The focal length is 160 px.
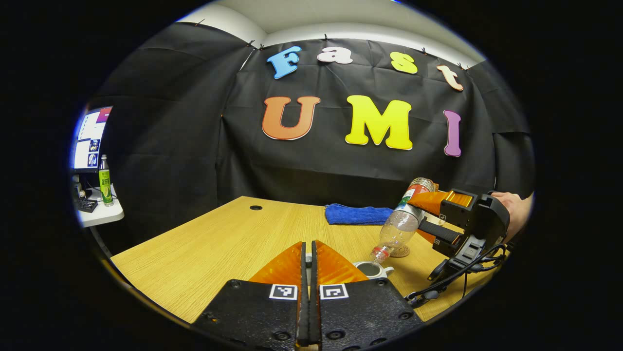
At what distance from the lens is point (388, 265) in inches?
9.63

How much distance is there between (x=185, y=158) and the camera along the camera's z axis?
1.757 feet

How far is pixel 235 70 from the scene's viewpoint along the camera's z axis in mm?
700

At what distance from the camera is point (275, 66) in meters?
0.750

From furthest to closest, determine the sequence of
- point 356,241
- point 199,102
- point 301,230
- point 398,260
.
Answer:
point 199,102
point 301,230
point 356,241
point 398,260

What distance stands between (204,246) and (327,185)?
0.545 m

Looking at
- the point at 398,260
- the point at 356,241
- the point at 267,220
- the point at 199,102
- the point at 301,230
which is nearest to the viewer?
the point at 398,260

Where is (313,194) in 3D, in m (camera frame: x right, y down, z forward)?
(0.009, 0.086, 0.691)

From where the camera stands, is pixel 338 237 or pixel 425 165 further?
pixel 425 165

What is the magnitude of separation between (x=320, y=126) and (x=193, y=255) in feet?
2.357

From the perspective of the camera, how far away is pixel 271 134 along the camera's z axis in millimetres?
717

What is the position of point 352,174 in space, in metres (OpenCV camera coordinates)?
(0.178, -0.013, 0.651)

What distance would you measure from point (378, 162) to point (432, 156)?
0.306 meters

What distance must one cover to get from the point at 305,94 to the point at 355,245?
2.637 ft

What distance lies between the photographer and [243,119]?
72.6 cm

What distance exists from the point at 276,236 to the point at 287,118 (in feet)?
2.036

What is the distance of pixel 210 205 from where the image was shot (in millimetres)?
677

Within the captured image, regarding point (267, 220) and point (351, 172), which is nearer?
point (267, 220)

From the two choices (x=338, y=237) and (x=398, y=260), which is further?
(x=338, y=237)

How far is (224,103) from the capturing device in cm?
70.7

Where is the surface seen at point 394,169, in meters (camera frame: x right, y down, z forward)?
(0.378, -0.039, 0.620)

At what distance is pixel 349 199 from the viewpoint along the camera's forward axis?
667 millimetres

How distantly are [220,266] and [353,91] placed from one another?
2.966 ft
